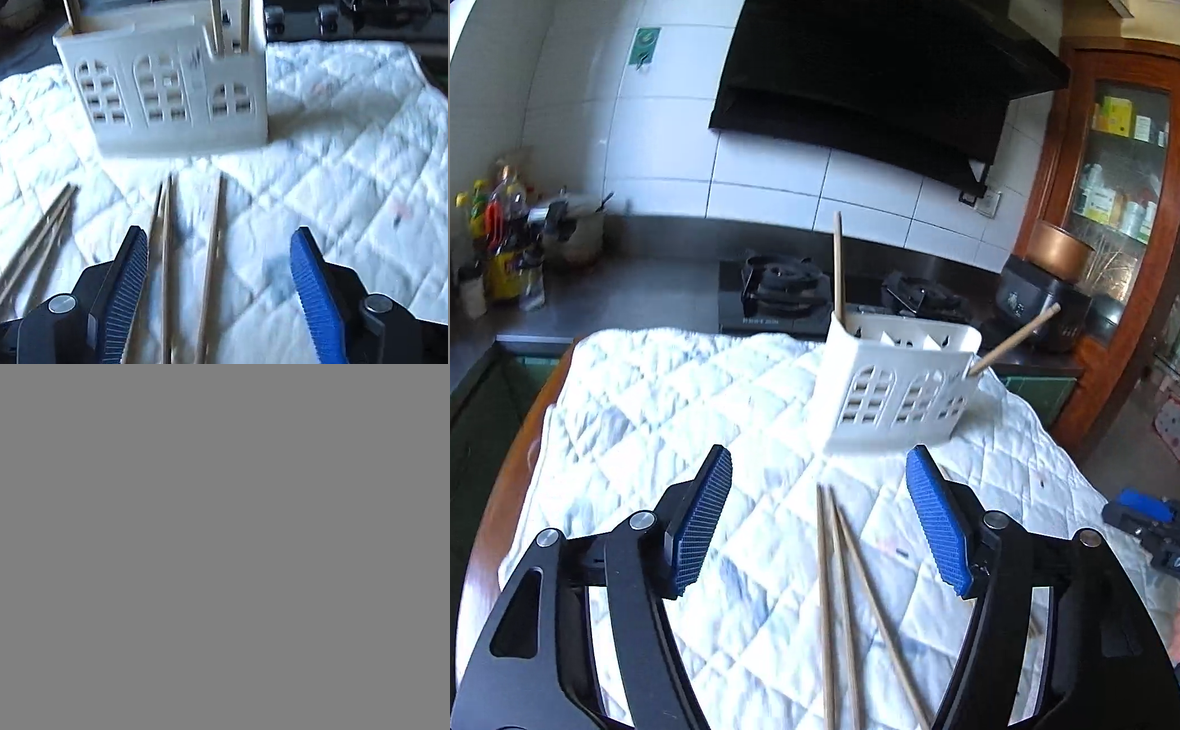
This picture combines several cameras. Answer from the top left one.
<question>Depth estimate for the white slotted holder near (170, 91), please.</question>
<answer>The camera is 32.2 cm from the white slotted holder near (170, 91).</answer>
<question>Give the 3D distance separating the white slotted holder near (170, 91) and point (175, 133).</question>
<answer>They're about 4.7 cm apart.</answer>
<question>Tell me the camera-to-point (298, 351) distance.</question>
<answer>Approximately 22.2 cm.</answer>
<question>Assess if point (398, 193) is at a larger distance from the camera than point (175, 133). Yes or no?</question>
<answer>no</answer>
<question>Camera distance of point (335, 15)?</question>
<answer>The camera is 62.8 cm from point (335, 15).</answer>
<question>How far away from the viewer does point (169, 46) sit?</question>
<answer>Depth: 28.8 cm.</answer>
